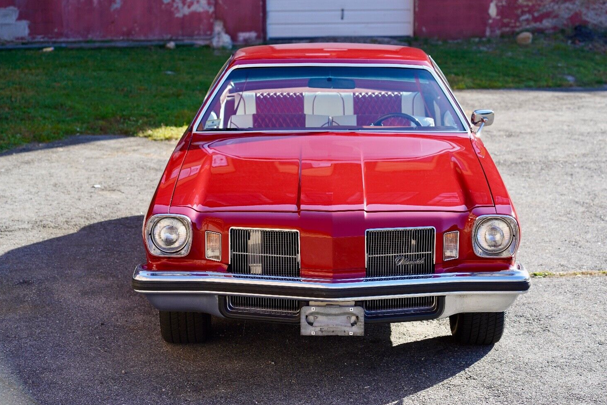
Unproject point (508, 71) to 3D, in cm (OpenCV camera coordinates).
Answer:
(414, -265, 1455)

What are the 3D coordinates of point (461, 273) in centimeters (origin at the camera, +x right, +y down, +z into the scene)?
(79, 36, 362)

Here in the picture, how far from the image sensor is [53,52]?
1603 centimetres

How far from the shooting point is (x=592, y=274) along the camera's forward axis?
513 centimetres

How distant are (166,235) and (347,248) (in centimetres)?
92

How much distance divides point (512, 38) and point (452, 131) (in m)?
14.0

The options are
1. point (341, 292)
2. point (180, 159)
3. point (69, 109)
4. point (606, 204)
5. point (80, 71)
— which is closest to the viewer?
point (341, 292)

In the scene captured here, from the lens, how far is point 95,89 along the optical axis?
12460 millimetres

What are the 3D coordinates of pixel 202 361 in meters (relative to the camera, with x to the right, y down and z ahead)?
(-0.55, 0.87, 3.95)

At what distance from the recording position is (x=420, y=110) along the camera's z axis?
499 centimetres

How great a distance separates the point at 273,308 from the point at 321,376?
0.47m

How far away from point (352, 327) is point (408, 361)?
0.59m

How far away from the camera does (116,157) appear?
27.8ft

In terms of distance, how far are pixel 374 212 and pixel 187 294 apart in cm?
103

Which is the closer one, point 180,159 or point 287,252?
point 287,252

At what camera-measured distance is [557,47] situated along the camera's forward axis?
54.2 ft

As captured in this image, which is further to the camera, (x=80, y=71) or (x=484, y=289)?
(x=80, y=71)

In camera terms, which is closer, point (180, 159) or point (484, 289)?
point (484, 289)

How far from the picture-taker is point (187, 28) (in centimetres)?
1718

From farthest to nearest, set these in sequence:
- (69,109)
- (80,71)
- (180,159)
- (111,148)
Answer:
(80,71) → (69,109) → (111,148) → (180,159)

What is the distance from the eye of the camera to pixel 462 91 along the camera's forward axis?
516 inches

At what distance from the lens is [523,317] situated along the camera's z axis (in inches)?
177

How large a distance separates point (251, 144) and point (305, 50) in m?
1.16
